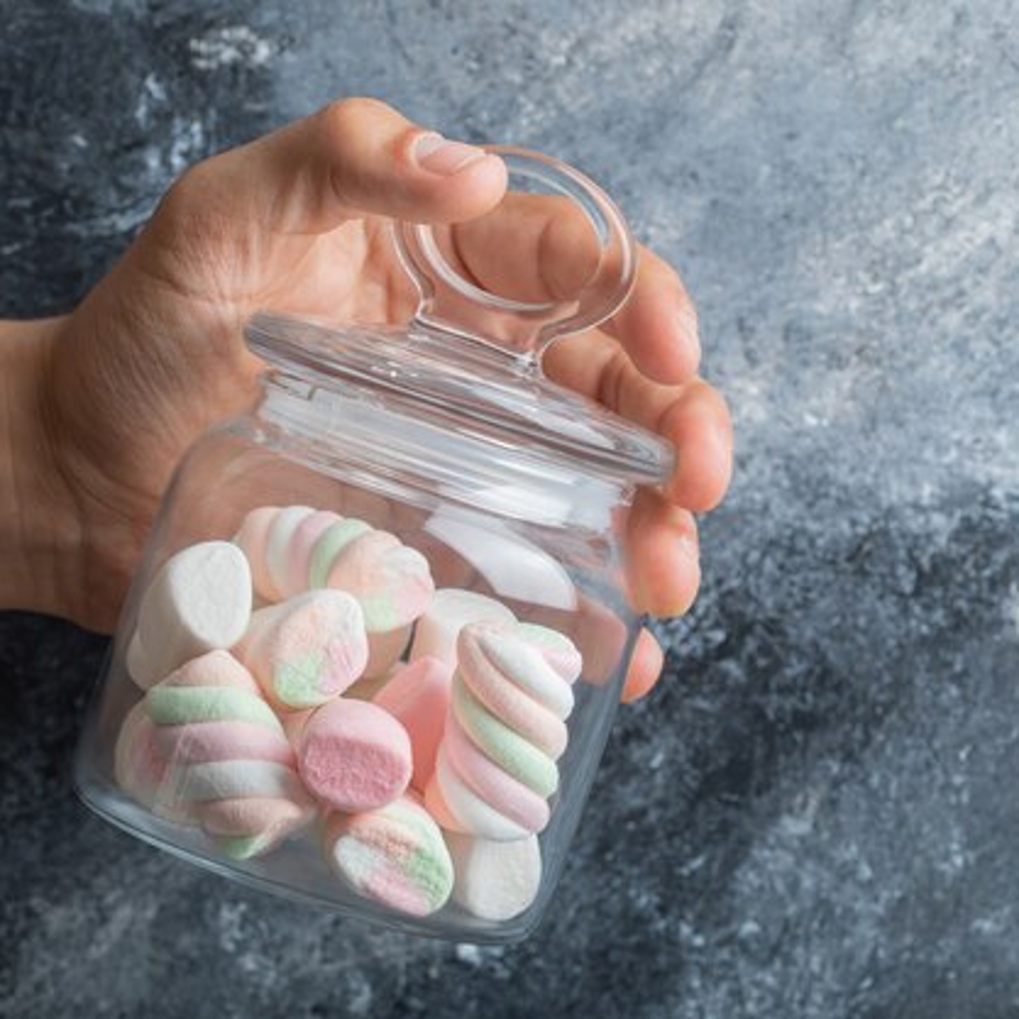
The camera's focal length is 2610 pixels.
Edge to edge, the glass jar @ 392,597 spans 100 mm.
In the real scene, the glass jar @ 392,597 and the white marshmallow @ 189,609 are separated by 41 mm, point to point.
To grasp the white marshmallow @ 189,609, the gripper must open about 21 mm.
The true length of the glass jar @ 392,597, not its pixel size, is 159 mm.
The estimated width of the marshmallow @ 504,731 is 24 mm.
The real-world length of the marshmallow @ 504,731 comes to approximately 43 mm.
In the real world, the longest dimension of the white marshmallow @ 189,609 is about 34 mm.
